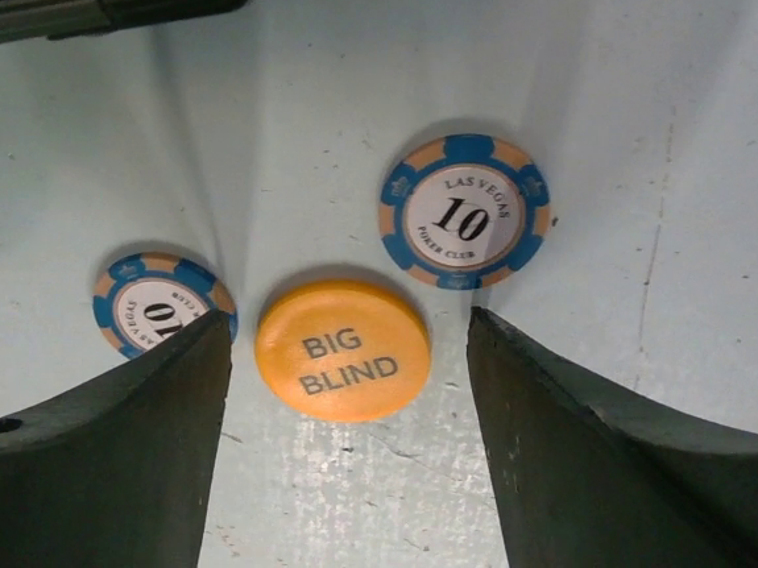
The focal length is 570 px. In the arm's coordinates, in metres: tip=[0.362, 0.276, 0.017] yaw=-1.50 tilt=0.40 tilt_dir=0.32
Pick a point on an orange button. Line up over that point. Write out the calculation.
Orange button: at (343, 344)
Going straight down, the gripper lands at: (348, 319)
Error right in the picture ≈ -0.002 m
Error up in the picture ≈ -0.008 m
Picture right, in the arm's axes = (cos(yaw), sin(yaw)) = (cos(-1.50), sin(-1.50)) = (0.071, -0.997)
Picture up, in the arm's axes = (-sin(yaw), cos(yaw)) = (0.997, 0.071)
Move = error right × picture right + error up × picture up = -0.002 × (0.071, -0.997) + (-0.008) × (0.997, 0.071) = (-0.008, 0.001) m
Goal = tip + move = (0.362, 0.276) + (-0.008, 0.001) = (0.354, 0.277) m
Length of the move = √((-0.008)² + 0.001²) = 0.008 m
Lined up already (within 0.02 m)? 0.008 < 0.02, so yes
